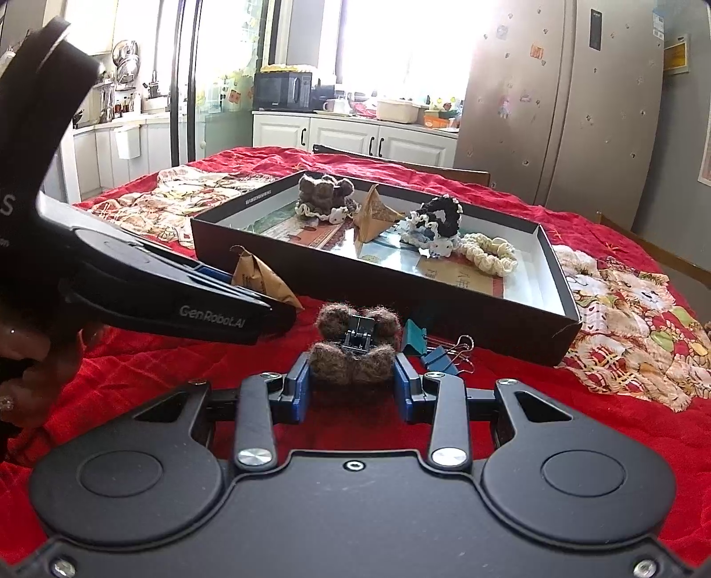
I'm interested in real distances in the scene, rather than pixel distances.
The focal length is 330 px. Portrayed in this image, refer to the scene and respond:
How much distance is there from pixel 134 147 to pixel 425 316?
3026 mm

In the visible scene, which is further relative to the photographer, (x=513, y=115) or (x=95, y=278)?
(x=513, y=115)

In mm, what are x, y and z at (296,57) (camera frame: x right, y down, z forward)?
(-424, -1650, 2038)

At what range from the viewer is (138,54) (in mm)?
2535

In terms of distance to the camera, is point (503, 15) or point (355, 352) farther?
point (503, 15)

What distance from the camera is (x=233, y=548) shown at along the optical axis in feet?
0.11

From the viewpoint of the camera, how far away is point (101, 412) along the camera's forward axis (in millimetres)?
131

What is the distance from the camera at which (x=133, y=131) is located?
7.097 feet

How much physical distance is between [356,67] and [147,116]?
180.3 centimetres

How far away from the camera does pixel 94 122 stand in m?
2.60

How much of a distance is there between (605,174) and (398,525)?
1.57 meters

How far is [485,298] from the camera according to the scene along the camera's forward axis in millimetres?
198

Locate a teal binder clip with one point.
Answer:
(413, 333)

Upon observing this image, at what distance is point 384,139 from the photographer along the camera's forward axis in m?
1.76

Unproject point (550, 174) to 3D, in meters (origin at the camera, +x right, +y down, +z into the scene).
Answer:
(0.843, -0.450, 1.182)

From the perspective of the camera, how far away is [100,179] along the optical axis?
107.99 inches

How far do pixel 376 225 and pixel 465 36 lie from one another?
213.3cm

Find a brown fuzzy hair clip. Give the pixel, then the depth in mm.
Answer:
(355,347), 140 mm

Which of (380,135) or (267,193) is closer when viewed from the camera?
(267,193)
